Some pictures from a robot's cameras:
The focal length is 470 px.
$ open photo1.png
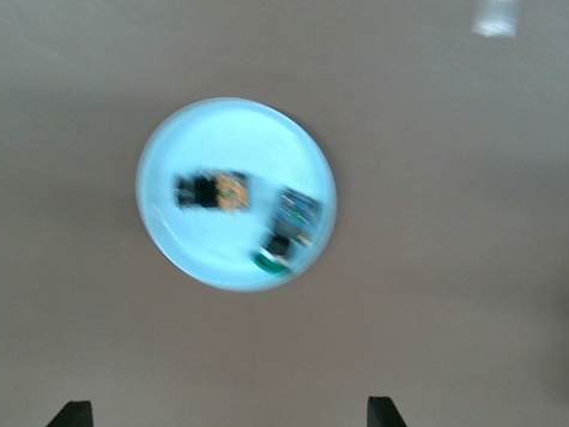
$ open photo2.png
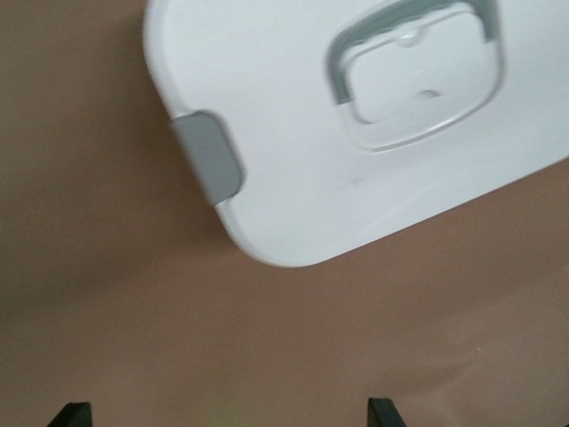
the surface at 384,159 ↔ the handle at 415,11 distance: 10.1 centimeters
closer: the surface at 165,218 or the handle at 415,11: the handle at 415,11
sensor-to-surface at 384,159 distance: 35.0 centimeters
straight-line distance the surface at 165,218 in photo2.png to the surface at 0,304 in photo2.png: 20.7 centimeters
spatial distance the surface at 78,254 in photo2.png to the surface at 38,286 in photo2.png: 5.9 centimeters
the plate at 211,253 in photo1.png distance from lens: 47.4 centimeters
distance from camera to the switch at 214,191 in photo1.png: 43.3 centimeters
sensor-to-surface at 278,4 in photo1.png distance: 40.5 centimeters
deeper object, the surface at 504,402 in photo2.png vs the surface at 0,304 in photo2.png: the surface at 504,402 in photo2.png
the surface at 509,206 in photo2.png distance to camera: 58.1 centimeters
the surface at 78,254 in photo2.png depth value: 48.5 centimeters
